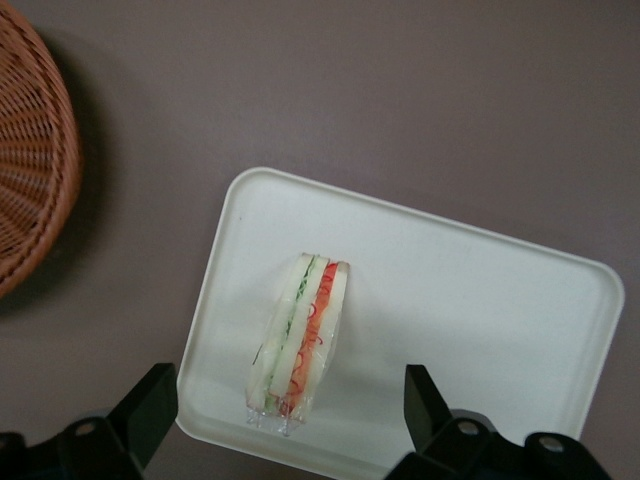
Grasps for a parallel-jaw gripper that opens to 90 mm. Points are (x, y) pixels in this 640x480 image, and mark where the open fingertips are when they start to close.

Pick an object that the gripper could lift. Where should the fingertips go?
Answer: [[242, 361], [323, 402]]

